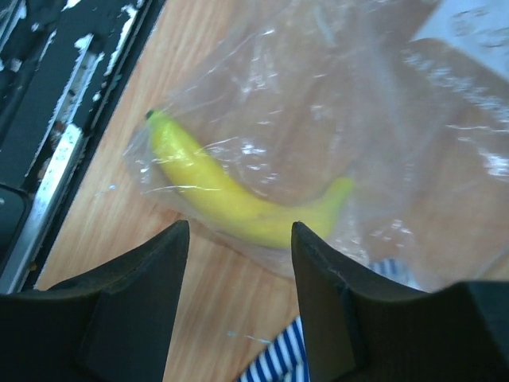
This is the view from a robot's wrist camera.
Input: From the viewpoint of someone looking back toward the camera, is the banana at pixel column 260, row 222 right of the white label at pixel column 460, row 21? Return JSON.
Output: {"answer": "yes"}
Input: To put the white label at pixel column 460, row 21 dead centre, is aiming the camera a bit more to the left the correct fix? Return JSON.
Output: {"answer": "no"}
